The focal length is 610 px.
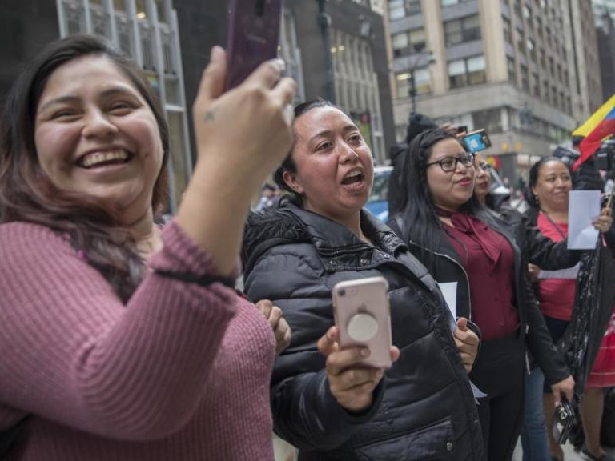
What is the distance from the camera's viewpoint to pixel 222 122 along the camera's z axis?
877 mm

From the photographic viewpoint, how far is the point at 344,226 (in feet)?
7.90

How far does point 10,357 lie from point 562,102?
66.5 meters

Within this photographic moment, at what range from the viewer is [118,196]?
120cm

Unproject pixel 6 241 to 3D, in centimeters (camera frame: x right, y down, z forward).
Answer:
(-51, 2, 101)

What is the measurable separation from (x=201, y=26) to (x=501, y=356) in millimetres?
18442

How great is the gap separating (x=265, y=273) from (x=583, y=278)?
2.70 meters

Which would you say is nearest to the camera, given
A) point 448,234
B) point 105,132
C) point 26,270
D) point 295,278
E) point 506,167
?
point 26,270

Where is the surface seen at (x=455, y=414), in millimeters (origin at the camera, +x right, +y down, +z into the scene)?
(508, 633, 2126)

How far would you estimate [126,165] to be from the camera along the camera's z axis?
1222 mm

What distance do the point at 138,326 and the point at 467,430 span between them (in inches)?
65.6

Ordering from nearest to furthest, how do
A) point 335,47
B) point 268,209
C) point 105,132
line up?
point 105,132, point 268,209, point 335,47

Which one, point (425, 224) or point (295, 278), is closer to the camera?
point (295, 278)

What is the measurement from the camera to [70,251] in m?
1.03

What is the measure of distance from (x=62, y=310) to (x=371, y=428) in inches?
53.5

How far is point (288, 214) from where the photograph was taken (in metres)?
2.34

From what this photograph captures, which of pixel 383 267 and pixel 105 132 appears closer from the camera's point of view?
pixel 105 132

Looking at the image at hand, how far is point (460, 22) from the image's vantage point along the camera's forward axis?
154 feet

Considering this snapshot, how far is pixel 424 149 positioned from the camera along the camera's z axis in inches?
146

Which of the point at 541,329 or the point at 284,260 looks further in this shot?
the point at 541,329

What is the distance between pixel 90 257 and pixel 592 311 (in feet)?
11.8

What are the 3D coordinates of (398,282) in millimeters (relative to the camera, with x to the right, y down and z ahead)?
(317, 181, 2151)

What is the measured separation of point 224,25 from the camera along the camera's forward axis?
2083 centimetres
